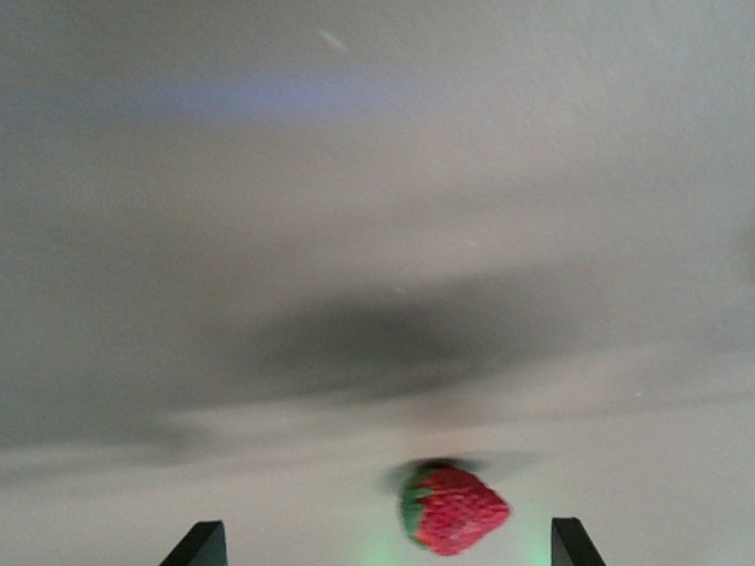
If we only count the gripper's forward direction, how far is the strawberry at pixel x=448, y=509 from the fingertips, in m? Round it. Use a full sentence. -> The remaining forward travel before the fingers are even with the strawberry at pixel x=448, y=509 is 0.03 m.
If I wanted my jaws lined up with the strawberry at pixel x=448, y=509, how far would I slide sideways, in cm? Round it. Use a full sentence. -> The lateral shift required before the jaws line up with the strawberry at pixel x=448, y=509 is 2 cm right.
